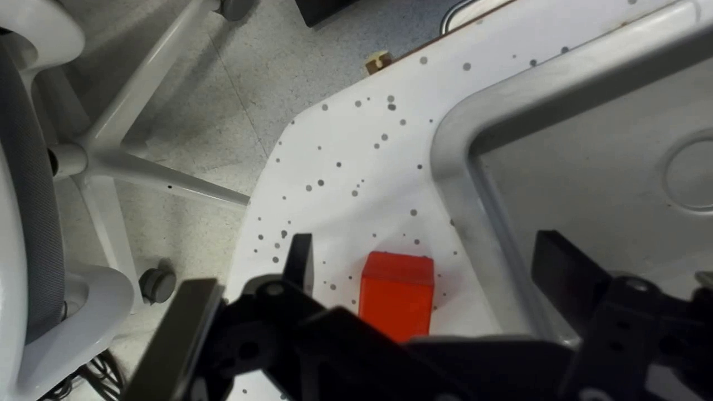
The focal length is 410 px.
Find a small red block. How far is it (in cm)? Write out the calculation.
Position in the image: (395, 303)
Edges: (359, 292), (433, 301)
Size in the image = √((433 − 359)² + (301 − 292)²) = 75 px
Physical size ≈ 2.8 cm
Distance = focal length × physical size ÷ size in the image = 410 × 2.8 ÷ 75 = 15.3 cm
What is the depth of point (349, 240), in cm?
18.6
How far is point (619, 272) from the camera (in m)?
0.24
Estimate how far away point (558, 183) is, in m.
0.23
